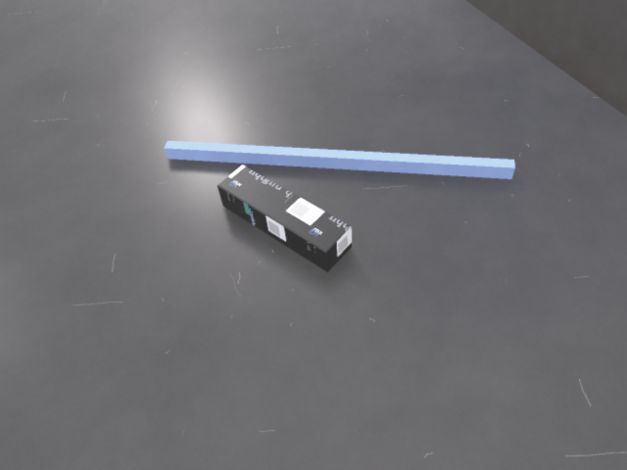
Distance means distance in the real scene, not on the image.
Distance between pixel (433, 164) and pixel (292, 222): 12 centimeters
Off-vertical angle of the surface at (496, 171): 2 deg
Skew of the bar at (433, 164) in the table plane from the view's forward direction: 76 deg
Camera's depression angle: 51 deg
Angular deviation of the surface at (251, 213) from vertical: 0 deg
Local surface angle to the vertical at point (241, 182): 90 deg
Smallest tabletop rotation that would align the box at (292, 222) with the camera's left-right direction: 40 deg
